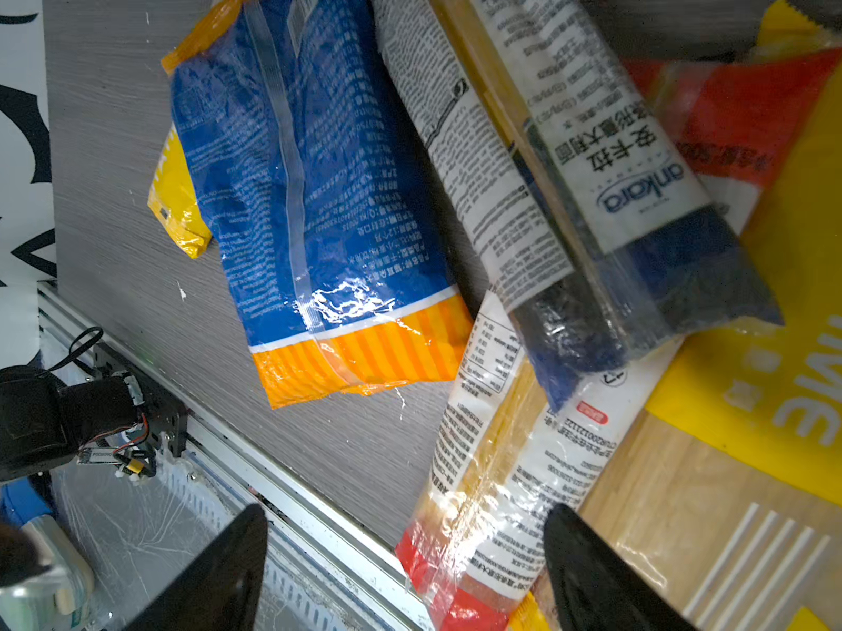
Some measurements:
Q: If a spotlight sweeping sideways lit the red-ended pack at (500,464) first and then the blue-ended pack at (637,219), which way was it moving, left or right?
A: Right
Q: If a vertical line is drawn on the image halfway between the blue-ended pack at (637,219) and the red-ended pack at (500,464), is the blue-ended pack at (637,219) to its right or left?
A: Right
